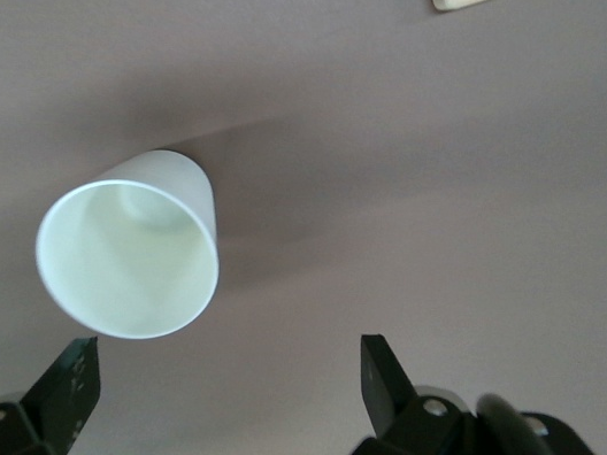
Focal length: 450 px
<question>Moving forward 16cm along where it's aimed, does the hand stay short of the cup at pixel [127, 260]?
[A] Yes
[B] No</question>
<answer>B</answer>
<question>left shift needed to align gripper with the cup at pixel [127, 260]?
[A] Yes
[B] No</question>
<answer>A</answer>
